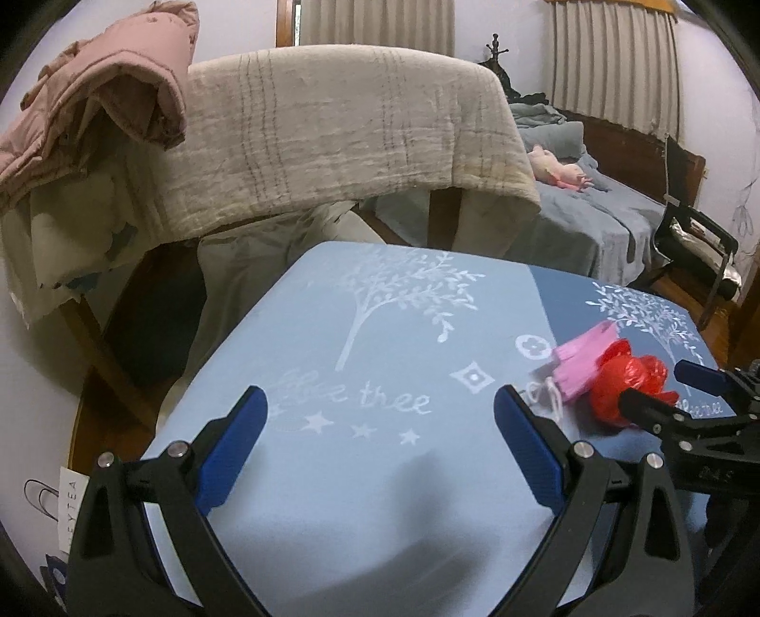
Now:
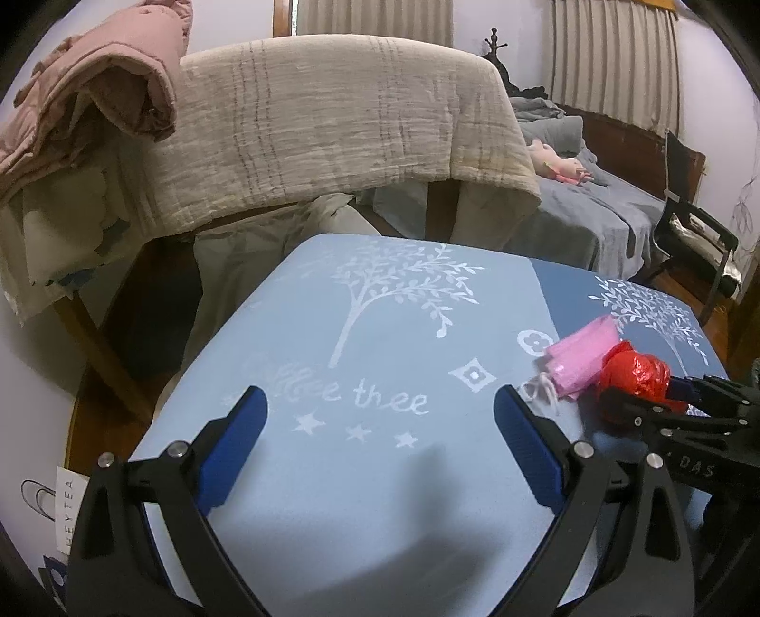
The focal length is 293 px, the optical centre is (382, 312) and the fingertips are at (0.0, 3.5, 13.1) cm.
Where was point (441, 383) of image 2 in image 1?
[442, 385]
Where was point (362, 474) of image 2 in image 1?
[367, 470]
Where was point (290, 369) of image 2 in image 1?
[298, 372]
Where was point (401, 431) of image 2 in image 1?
[405, 429]
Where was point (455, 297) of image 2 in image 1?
[456, 304]
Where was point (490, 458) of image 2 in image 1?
[489, 457]
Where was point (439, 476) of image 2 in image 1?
[440, 474]
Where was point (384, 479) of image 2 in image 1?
[388, 475]
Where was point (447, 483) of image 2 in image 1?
[446, 483]
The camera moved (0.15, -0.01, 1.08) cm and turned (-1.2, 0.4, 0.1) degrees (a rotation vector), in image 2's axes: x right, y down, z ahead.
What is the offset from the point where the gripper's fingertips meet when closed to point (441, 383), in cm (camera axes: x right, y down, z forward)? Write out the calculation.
Same point in image 1: (442, 385)
Lens distortion: small
Corrected for the turn = (442, 385) rotated by (1.2, -0.4, -0.1) degrees = (440, 378)
Disparity in y = 378 - 383 = -5 px, too small to triangulate
Estimated depth ~ 18.6 cm
Right of the camera ~ 3.9 cm
Down from the camera ~ 4.7 cm
From the fingertips = (right, down, depth) - fingertips = (3.9, 4.7, 18.6) - (0.0, 3.5, 13.1) = (3.9, 1.2, 5.5) cm
Between the fingers? no
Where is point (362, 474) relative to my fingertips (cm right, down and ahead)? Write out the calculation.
Same point in image 1: (367, 470)
Lens distortion: large, but it mostly cancels out here
Corrected for the turn = (367, 470) rotated by (1.2, -0.4, -0.1) degrees = (365, 462)
Disparity in y = 462 - 474 = -12 px
Pixels from centre = 462 - 312 = 150 px
Depth = (focal length * move down - pixels from centre * move ahead) / disparity = (293 * (-0.01) - 150 * 1.08) / (-12) = (-2.93 - 162) / (-12) = -164.93 / (-12) = 13.7 cm
Right of the camera ~ -1.1 cm
Down from the camera ~ 8.5 cm
From the fingertips = (right, down, depth) - fingertips = (-1.1, 8.5, 13.7) - (0.0, 3.5, 13.1) = (-1.1, 5.0, 0.6) cm
Between the fingers? no
